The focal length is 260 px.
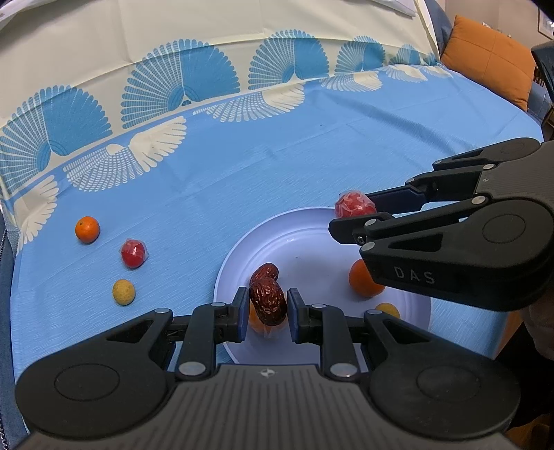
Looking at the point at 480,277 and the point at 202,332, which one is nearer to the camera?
the point at 480,277

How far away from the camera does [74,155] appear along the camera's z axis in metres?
0.394

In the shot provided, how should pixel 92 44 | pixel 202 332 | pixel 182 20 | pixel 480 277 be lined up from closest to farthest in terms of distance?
pixel 480 277, pixel 202 332, pixel 92 44, pixel 182 20

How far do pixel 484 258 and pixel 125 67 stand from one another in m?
0.578

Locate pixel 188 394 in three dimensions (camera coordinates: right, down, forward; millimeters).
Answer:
(-19, 39, 51)

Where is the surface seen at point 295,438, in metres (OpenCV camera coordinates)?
(0.005, 0.041, 0.039)

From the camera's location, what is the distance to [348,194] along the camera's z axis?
18.1 cm

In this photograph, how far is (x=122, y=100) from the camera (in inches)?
16.01

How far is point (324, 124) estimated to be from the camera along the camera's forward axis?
0.455 m

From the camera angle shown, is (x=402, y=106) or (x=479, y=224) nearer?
(x=479, y=224)

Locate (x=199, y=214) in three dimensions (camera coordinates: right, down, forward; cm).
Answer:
(-9.0, -2.2, 32.2)

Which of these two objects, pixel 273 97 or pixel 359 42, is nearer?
pixel 273 97

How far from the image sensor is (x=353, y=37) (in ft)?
2.019

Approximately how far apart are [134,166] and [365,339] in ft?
1.485

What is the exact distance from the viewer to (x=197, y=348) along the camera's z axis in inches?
2.78

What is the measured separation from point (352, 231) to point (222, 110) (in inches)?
17.82

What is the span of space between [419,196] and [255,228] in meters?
0.164

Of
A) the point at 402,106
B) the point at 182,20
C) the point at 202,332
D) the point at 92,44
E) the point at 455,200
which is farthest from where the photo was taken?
the point at 402,106

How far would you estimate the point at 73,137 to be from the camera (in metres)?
0.377

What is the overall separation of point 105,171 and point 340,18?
76.0 cm

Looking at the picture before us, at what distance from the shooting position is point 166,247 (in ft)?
0.962

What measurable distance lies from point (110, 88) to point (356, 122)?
1.628 ft

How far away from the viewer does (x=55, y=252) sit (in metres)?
0.295
